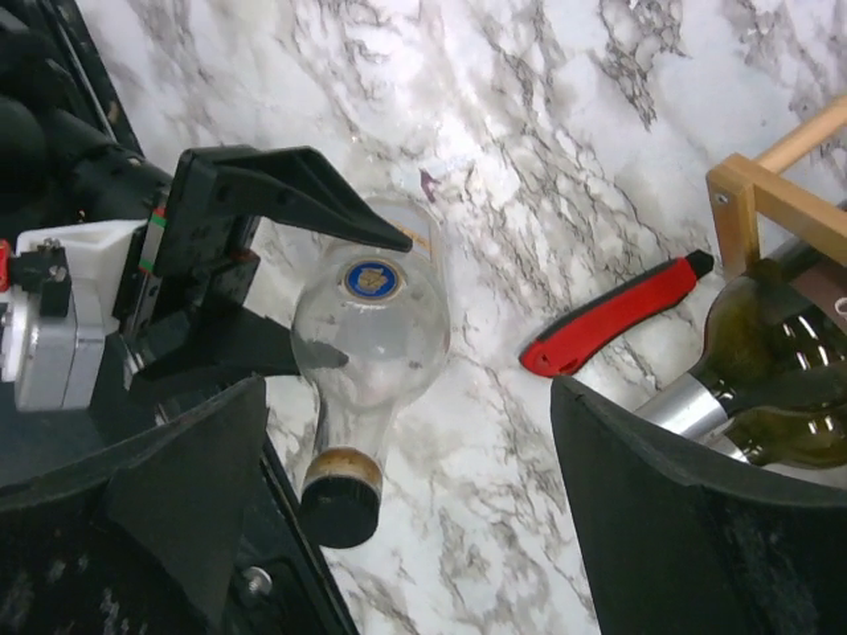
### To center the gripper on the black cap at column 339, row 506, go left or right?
I'd say left.

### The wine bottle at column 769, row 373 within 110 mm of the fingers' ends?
nope

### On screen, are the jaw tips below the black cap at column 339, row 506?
Nope.

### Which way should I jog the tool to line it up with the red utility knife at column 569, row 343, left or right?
Pretty sure it's right.

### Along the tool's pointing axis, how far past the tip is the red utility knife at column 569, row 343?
Close to 6.2 in.

